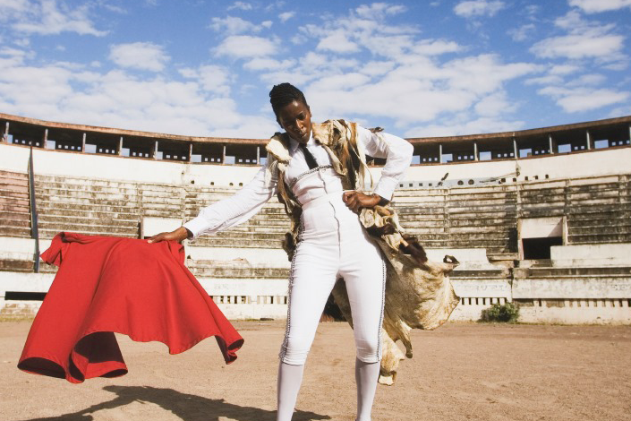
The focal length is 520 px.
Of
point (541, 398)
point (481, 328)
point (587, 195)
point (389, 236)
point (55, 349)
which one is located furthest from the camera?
point (587, 195)

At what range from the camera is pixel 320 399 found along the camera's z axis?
17.0 feet

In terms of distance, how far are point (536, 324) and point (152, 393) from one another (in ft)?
49.1

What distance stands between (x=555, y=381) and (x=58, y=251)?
5500mm

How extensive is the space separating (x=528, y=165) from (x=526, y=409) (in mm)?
23224

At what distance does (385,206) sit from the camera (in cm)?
373

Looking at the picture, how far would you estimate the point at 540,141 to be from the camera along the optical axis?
1069 inches

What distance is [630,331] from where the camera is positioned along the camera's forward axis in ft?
46.3

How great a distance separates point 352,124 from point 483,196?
876 inches

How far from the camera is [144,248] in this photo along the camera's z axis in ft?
11.0

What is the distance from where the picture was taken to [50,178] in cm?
2388

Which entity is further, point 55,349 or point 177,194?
point 177,194

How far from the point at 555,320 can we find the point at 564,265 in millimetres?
2346

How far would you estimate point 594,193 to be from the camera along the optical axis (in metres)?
22.5

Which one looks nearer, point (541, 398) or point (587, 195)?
point (541, 398)

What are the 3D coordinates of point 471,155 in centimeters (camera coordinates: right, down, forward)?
(871, -309, 2926)

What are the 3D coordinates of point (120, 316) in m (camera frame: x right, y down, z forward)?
(-1.10, 0.60, 2.92)

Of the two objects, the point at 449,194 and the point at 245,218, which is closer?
the point at 245,218

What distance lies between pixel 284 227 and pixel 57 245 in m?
21.0

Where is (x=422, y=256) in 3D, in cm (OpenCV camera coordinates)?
(76, 33, 373)

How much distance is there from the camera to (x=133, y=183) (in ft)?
82.8

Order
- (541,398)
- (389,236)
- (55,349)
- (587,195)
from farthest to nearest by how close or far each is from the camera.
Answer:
(587,195)
(541,398)
(389,236)
(55,349)

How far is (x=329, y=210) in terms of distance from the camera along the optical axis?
3576 mm
